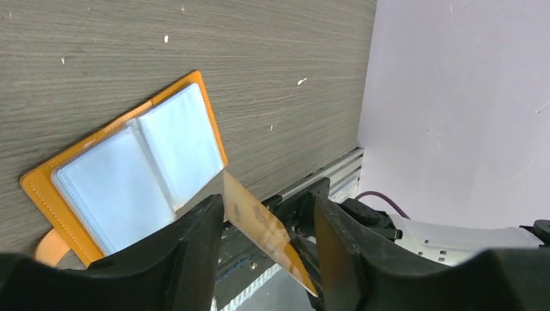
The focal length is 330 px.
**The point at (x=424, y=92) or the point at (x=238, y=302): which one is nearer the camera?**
the point at (x=238, y=302)

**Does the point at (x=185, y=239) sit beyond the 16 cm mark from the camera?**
no

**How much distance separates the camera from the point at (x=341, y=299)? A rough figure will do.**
9 cm

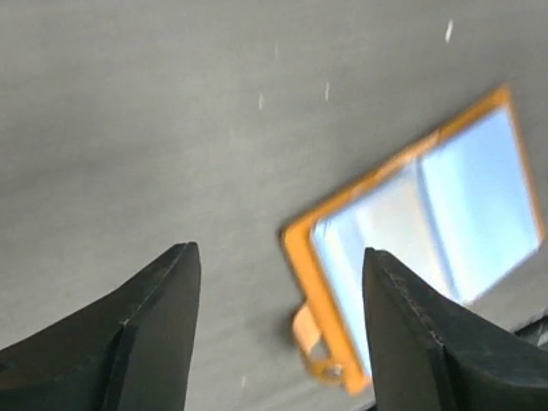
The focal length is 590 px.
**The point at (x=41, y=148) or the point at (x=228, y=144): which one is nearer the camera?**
the point at (x=41, y=148)

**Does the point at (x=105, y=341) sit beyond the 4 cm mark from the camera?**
yes

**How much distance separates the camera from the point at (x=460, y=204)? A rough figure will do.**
31 cm

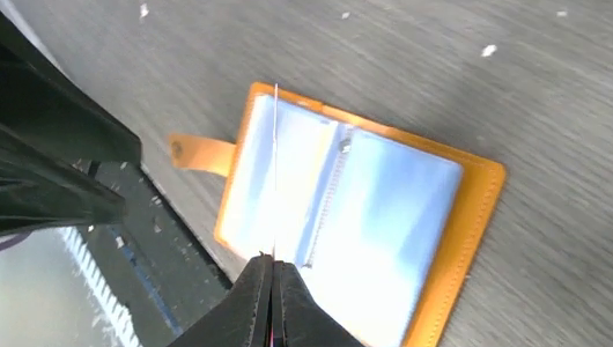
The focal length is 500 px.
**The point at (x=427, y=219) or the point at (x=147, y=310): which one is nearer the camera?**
the point at (x=427, y=219)

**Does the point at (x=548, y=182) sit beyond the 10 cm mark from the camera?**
yes

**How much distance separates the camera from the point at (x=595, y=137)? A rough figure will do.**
19 cm

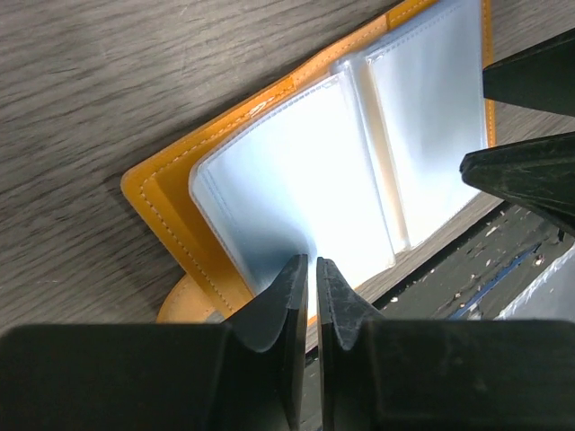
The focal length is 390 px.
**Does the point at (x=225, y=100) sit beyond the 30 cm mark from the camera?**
no

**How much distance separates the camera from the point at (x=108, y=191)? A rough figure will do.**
11 cm

